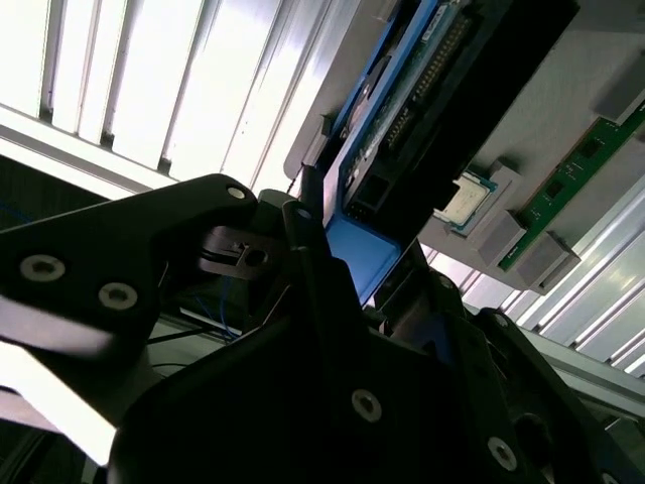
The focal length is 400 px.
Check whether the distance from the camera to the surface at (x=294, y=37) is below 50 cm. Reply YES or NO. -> YES
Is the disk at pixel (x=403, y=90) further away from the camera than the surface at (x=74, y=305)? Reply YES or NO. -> YES
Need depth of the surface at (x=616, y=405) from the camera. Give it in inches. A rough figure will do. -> 15 in
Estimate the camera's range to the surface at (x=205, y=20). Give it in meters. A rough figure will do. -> 0.22 m
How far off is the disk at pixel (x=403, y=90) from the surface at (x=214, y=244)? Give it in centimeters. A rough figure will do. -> 6 cm
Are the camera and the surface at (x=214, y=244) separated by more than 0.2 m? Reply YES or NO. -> NO
